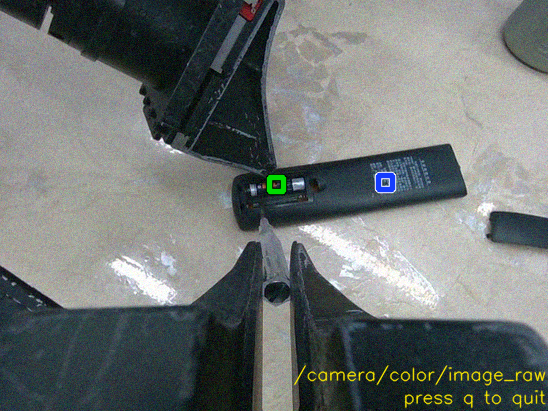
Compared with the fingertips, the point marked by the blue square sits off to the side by 8.4 cm right.
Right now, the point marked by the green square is 12.0 cm from the gripper tips.
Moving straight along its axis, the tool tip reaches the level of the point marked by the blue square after 10.5 cm.
